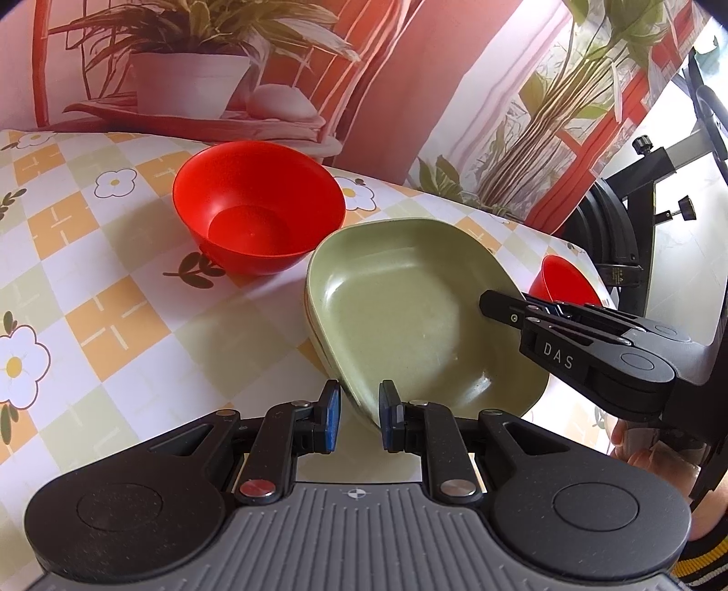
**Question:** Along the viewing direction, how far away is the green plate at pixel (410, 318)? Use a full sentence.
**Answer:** The z-distance from the camera to the green plate at pixel (410, 318) is 21.0 centimetres.

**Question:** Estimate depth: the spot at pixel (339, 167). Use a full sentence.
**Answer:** The spot at pixel (339, 167) lies at roughly 47.0 centimetres from the camera.

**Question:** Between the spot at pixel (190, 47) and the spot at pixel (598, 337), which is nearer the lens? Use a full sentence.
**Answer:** When the spot at pixel (598, 337) and the spot at pixel (190, 47) are compared by distance to the camera, the closer is the spot at pixel (598, 337).

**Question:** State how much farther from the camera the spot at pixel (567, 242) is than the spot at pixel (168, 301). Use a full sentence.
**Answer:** From the viewpoint, the spot at pixel (567, 242) is farther than the spot at pixel (168, 301) by approximately 29.3 centimetres.

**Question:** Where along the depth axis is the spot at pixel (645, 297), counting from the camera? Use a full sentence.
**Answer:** The camera sees the spot at pixel (645, 297) at a depth of 55.4 centimetres.

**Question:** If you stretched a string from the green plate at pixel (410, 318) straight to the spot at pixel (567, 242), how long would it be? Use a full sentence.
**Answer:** The real-world distance between the green plate at pixel (410, 318) and the spot at pixel (567, 242) is approximately 44.8 centimetres.

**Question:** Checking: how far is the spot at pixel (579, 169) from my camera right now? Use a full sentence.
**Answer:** Looking through the camera, the spot at pixel (579, 169) is about 51.6 centimetres away.

